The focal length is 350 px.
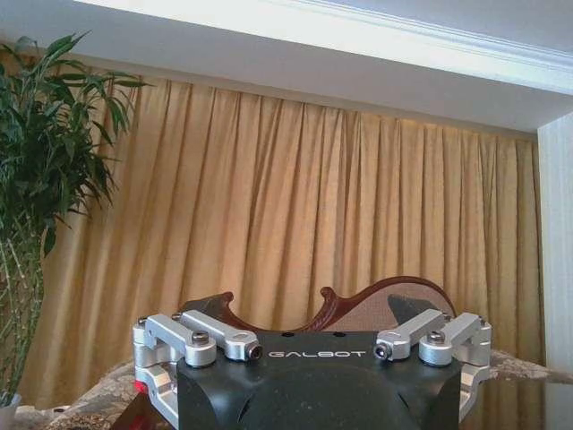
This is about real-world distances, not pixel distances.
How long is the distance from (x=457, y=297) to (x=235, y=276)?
1690mm

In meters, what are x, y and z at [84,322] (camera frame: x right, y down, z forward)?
(-1.296, 0.648, 2.224)

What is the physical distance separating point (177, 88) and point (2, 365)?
197.0 centimetres

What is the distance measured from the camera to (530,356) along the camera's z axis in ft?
8.761

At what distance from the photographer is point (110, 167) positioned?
2.398m

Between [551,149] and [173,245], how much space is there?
2.700m

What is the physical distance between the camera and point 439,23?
1974 millimetres

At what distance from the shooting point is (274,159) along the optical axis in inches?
103.76

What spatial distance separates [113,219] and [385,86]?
2.003 m

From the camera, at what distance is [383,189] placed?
2.762 metres

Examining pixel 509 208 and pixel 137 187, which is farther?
pixel 509 208

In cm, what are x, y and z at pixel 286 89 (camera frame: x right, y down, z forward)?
(-1.7, -90.2, 242.4)

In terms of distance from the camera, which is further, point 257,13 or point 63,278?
point 63,278

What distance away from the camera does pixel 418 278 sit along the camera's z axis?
6.922 feet

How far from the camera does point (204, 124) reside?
2.576m

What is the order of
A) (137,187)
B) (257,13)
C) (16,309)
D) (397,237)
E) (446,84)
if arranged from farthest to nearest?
1. (397,237)
2. (137,187)
3. (446,84)
4. (257,13)
5. (16,309)

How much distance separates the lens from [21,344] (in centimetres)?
167.5

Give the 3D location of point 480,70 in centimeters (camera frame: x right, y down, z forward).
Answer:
(112.3, -87.8, 205.0)

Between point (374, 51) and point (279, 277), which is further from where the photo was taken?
point (279, 277)

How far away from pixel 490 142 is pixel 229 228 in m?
2.307

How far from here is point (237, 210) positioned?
2.511 meters

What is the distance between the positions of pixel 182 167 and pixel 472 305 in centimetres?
241.6

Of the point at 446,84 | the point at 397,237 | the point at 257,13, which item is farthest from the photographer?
the point at 397,237
